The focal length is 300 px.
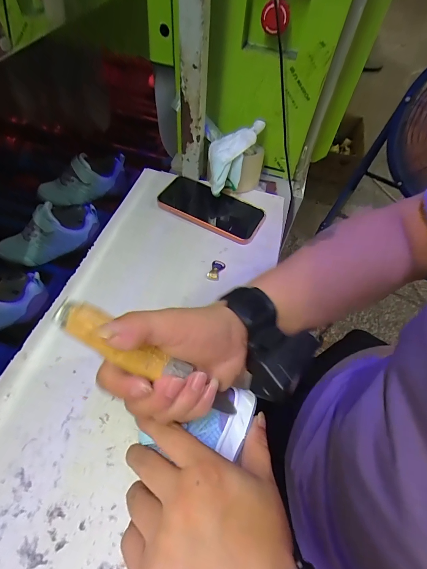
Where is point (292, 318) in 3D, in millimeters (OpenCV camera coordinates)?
(73, 31, 275)

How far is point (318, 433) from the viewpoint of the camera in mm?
378

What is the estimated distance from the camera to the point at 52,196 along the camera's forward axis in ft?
1.755

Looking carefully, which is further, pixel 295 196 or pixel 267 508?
pixel 295 196

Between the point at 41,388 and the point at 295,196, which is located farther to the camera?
the point at 295,196

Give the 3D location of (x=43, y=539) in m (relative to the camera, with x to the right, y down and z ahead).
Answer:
(-0.144, 0.215, 0.252)

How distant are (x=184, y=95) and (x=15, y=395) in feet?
1.375

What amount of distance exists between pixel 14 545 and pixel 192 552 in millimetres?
178

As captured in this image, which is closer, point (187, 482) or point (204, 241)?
point (187, 482)

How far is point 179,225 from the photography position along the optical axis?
46.4cm

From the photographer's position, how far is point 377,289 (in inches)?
12.33

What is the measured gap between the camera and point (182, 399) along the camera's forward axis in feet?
0.720

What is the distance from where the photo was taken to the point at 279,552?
0.187 metres

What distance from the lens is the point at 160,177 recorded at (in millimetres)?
509

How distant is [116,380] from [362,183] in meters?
2.384

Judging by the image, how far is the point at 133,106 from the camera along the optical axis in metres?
0.758

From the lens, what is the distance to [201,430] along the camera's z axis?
0.821 feet

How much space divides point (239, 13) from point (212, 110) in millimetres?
170

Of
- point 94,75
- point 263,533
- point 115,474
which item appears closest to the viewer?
point 263,533

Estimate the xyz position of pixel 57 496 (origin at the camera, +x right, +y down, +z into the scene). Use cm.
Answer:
(-14.1, 19.1, 26.9)

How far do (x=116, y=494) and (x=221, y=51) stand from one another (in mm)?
550

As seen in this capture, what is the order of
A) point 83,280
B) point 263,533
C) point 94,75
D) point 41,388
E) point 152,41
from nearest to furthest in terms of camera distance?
point 263,533, point 41,388, point 83,280, point 152,41, point 94,75

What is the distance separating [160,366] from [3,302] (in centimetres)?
28.8
